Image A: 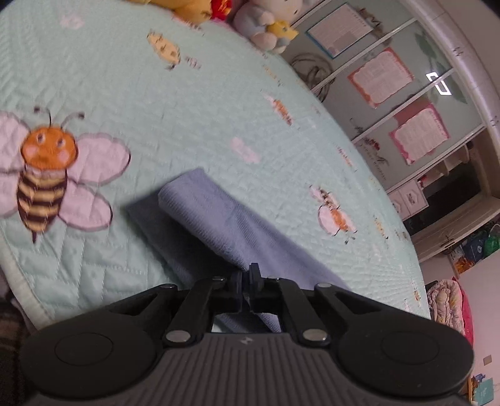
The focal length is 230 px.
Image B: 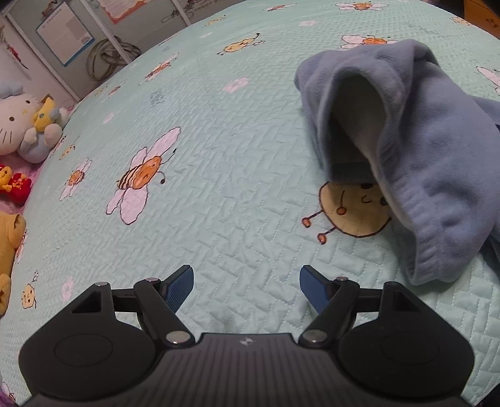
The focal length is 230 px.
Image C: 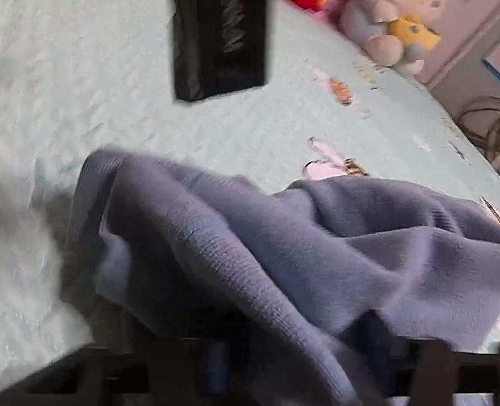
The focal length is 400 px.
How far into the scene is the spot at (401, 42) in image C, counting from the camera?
131.3 cm
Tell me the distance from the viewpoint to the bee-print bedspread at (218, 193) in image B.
27.8 cm
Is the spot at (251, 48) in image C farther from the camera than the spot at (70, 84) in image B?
No
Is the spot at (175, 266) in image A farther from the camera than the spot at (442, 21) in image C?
No
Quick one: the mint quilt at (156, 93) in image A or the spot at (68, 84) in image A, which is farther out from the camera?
The mint quilt at (156, 93) in image A
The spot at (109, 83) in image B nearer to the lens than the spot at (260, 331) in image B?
No
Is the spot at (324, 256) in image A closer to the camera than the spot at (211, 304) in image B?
No
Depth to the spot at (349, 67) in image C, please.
93.9 cm
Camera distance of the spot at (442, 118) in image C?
139.4 cm
